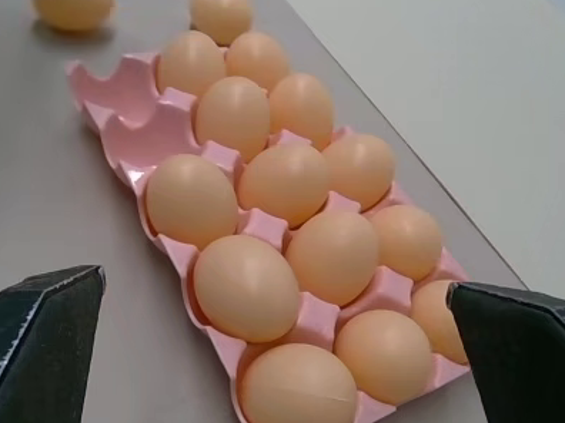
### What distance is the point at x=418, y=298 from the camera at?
Depth: 252 millimeters.

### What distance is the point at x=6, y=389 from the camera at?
Depth: 57 millimeters.

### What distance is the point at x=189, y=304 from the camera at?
Depth: 222 millimeters.

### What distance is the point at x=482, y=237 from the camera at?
Depth: 357 millimeters.

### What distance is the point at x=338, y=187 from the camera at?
Depth: 288 millimeters.

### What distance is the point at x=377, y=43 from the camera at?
Depth: 492 millimeters.

